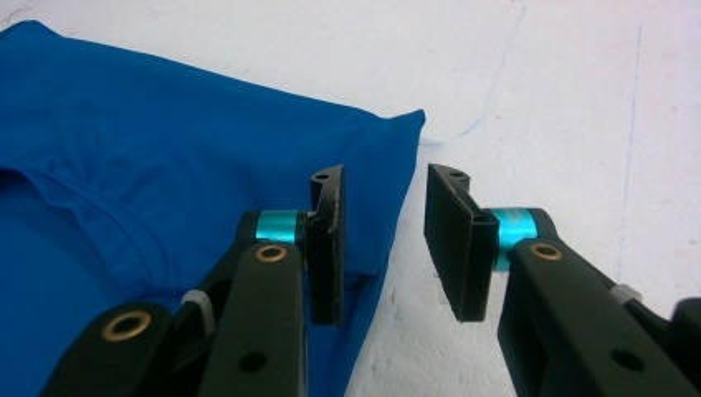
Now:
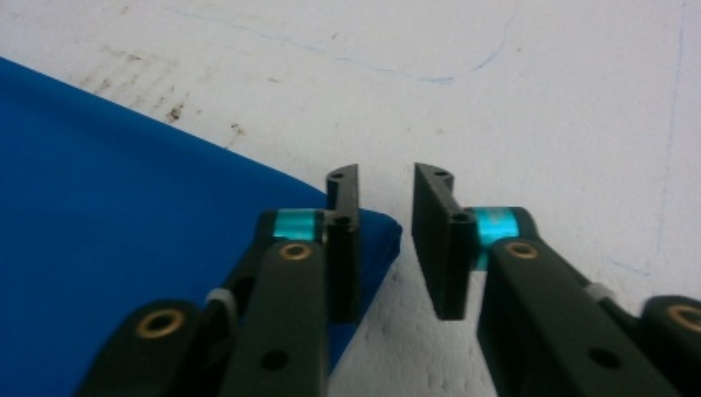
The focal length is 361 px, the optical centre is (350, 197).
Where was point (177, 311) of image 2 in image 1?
on the gripper
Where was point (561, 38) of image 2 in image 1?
[534, 107]
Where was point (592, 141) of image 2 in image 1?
[561, 197]
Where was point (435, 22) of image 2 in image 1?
[427, 93]
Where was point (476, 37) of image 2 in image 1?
[462, 106]
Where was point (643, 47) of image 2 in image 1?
[603, 114]
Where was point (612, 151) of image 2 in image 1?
[578, 205]
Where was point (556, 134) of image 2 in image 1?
[530, 191]
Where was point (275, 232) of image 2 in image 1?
on the gripper
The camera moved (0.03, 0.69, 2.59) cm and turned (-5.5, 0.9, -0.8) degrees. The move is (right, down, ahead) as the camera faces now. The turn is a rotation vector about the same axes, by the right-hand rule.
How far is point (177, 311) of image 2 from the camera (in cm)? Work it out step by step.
Same point in image 1: it moves with the camera, so can't triangulate
Depth ~ 5.7 cm
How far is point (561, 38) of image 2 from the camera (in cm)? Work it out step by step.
Same point in image 1: (534, 107)
Lens distortion: small
With the camera's turn undone = (534, 107) rotated by (5.5, -0.9, 0.8) degrees = (534, 73)
Parallax in y = 73 - 38 = 35 px
Pixels from centre = 73 - 197 = -124 px
Depth = (focal length * move down - pixels from centre * move ahead) / parallax = (361 * 0.69 - (-124) * 2.59) / 35 = (249.09 - (-321.16)) / 35 = 570.25 / 35 = 16.3 cm
